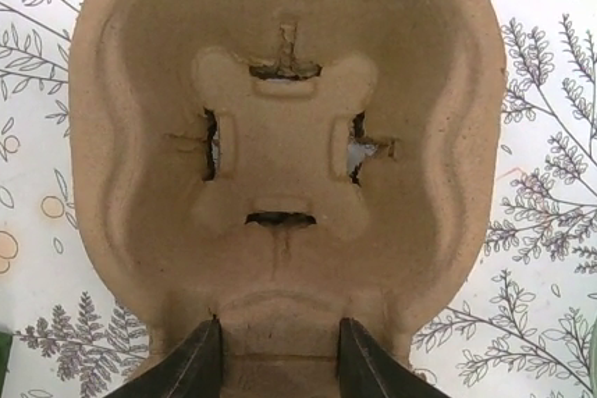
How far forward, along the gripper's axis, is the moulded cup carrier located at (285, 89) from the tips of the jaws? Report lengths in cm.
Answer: Approx. 6.2 cm.
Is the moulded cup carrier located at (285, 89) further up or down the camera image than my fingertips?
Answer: Up.
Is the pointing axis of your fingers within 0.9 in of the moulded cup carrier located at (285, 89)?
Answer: No
